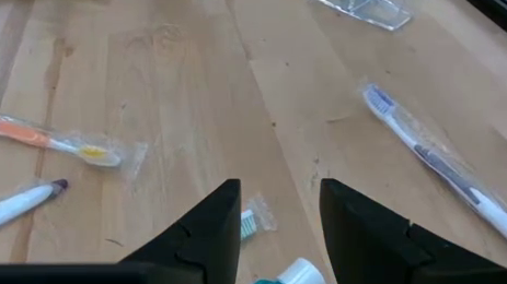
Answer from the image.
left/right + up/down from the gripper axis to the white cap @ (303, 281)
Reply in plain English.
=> The in-plane displacement from the gripper axis to the white cap @ (303, 281) amounts to 21 mm to the right and 93 mm down.
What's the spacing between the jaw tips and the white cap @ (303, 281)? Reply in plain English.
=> The white cap @ (303, 281) sits 113 mm from the gripper's fingertips.
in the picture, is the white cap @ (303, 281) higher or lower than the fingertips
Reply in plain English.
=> The white cap @ (303, 281) is lower in the picture.
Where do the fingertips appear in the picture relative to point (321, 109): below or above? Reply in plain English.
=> The fingertips appear below point (321, 109) in the picture.
